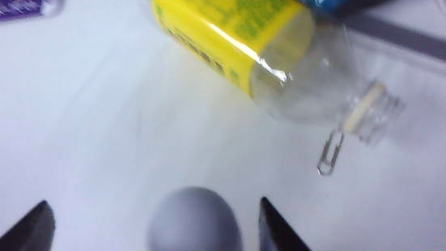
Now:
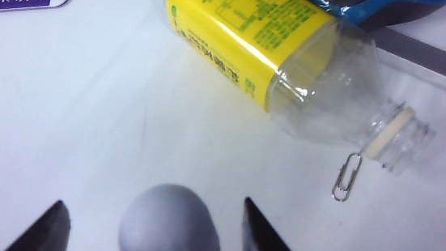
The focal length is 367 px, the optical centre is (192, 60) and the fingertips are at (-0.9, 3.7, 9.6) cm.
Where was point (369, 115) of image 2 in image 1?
[346, 93]
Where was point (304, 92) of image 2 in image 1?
[284, 77]
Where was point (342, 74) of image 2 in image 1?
[319, 59]
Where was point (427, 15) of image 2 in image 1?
out of view
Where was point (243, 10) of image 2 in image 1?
[223, 6]
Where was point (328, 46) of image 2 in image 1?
[303, 34]
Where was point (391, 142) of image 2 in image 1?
[365, 116]
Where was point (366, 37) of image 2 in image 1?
[337, 23]
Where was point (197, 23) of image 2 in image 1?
[181, 21]
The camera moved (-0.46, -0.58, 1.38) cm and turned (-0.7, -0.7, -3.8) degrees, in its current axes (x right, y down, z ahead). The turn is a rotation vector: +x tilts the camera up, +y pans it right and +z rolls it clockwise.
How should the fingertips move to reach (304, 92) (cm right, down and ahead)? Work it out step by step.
Match in image 1: (284, 77)
Lens distortion: small
Corrected for the turn = (284, 77) rotated by (0.7, 0.7, 3.8) degrees = (288, 79)
Shift in x = 288 − 304 = -16 px
Pixels from centre = 288 − 192 = 96 px
Depth = (focal length × move right − pixels from centre × move ahead) / shift = (367 × (-0.46) − 96 × 1.38) / (-16) = (-168.82 − 132.48) / (-16) = -301.3 / (-16) = 18.8 cm
Right of the camera = (x − centre x) × depth / focal length = (304 − 192) × 18.8 / 367 = 5.7 cm
Down from the camera = (y − centre y) × depth / focal length = (92 − 60) × 18.8 / 367 = 1.6 cm
Offset = (right, down, depth) − fingertips = (5.7, 1.6, 18.8) − (-0.9, 3.7, 9.6) = (6.6, -2.1, 9.2) cm
Is that point where the fingertips would close? no
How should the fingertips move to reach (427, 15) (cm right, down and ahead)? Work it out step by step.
Match in image 1: out of view, so can't triangulate
Depth ≈ 23.5 cm
Right of the camera = (x − centre x) × depth / focal length = (427 − 192) × 23.5 / 367 = 15.0 cm
Down from the camera = (y − centre y) × depth / focal length = (15 − 60) × 23.5 / 367 = -2.9 cm
Offset = (right, down, depth) − fingertips = (15.0, -2.9, 23.5) − (-0.9, 3.7, 9.6) = (15.9, -6.6, 13.9) cm
Is that point where the fingertips would close? no
